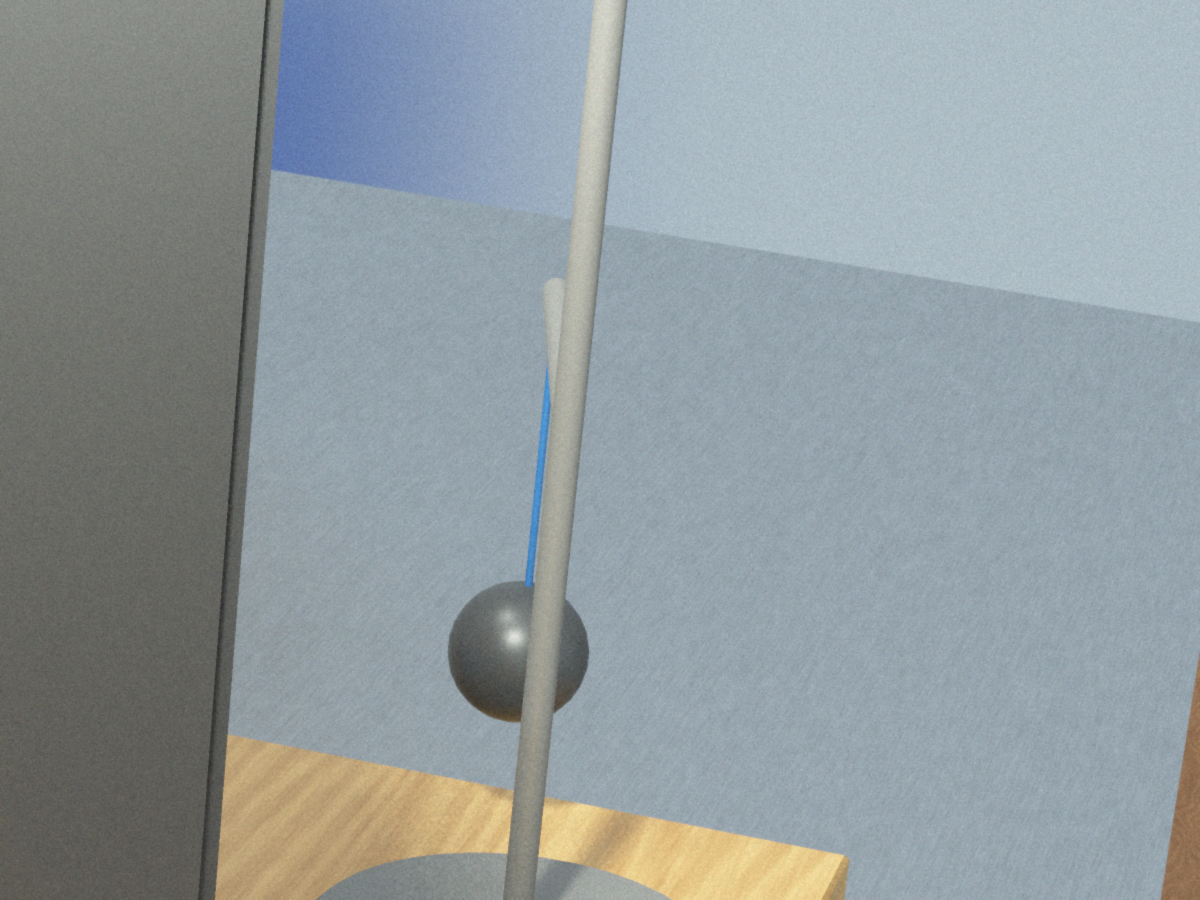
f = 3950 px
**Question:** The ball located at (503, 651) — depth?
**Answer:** 1.47 meters.

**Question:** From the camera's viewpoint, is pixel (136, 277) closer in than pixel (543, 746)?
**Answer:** Yes.

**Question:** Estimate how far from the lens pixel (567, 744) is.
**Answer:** 4.01 meters.

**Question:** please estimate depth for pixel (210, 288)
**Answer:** 1.01 meters.

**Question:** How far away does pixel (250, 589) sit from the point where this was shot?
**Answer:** 4.34 meters.

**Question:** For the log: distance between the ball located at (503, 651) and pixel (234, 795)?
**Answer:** 0.14 meters.

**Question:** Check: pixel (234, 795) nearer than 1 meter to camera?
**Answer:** No.

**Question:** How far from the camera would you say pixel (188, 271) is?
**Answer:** 1.01 meters.

